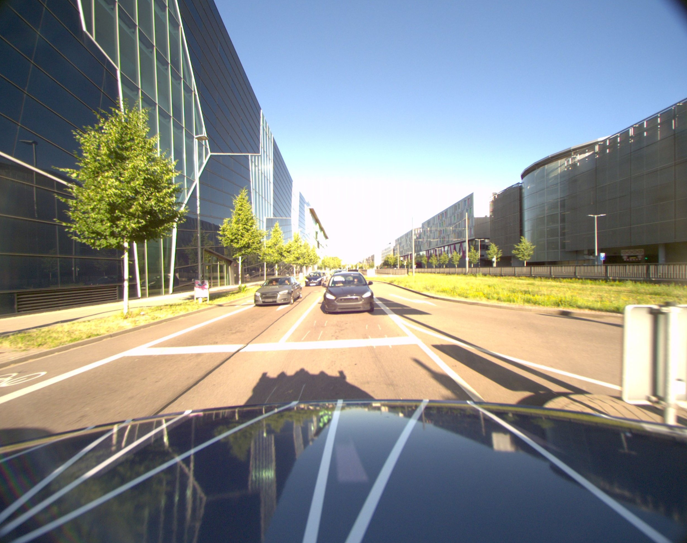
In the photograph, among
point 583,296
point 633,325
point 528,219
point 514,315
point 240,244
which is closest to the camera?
point 633,325

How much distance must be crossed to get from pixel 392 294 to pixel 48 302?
16.0m

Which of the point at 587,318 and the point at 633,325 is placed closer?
the point at 633,325

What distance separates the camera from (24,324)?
830 cm

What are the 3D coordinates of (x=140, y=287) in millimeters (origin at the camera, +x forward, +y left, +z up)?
(14695, 11957, -962)

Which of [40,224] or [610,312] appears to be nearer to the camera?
[610,312]

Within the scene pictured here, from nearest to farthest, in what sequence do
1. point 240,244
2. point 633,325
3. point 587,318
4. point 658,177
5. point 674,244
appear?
1. point 633,325
2. point 587,318
3. point 240,244
4. point 658,177
5. point 674,244

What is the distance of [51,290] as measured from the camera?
1016cm

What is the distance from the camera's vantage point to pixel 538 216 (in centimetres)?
5884

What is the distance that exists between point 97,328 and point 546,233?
2854 inches

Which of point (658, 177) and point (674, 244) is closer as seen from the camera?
point (658, 177)

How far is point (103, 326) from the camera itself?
26.9 ft

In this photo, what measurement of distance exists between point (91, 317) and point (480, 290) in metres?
18.4

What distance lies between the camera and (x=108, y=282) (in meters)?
12.7

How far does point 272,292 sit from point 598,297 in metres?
14.7

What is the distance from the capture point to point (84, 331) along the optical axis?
755 centimetres

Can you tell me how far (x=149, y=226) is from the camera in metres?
8.98

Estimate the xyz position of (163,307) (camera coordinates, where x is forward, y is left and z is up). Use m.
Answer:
(11.96, 8.62, -1.71)

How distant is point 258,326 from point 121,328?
4.26 meters

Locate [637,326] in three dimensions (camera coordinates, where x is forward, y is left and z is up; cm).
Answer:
(680, -778, -147)

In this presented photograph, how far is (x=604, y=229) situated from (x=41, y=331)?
6686 centimetres

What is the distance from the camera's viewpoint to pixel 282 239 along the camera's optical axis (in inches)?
1107

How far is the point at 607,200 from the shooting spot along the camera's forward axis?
44.2m
